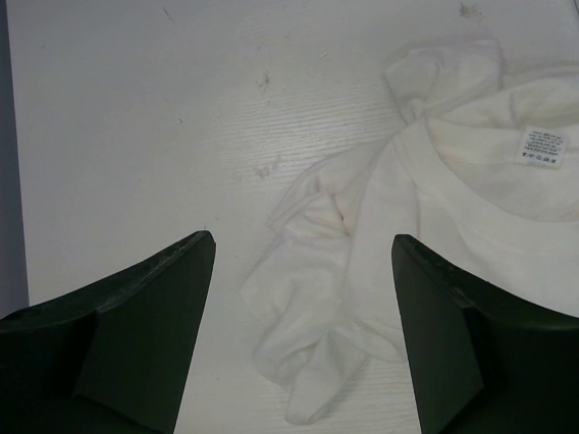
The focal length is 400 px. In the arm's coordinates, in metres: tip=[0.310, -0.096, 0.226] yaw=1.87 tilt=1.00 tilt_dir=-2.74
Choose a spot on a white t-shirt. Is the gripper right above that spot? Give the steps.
White t-shirt: pixel (550, 230)
Where the gripper would land: (341, 241)
Offset right in the image ≈ 0.149 m
Offset up in the image ≈ 0.008 m
Image right, in the arm's axes = (cos(yaw), sin(yaw)) = (cos(1.87), sin(1.87)) = (-0.295, 0.956)
Image up, in the arm's axes = (-sin(yaw), cos(yaw)) = (-0.956, -0.295)
Move = offset right * image right + offset up * image up = 0.149 * (-0.295, 0.956) + 0.008 * (-0.956, -0.295) = (-0.052, 0.140) m
New position = tip + move = (0.310, -0.096) + (-0.052, 0.140) = (0.258, 0.044) m
Distance to move = sqrt((-0.052)^2 + 0.140^2) = 0.149 m
Lined up (within 0.02 m)? 0.149 >= 0.02, so no
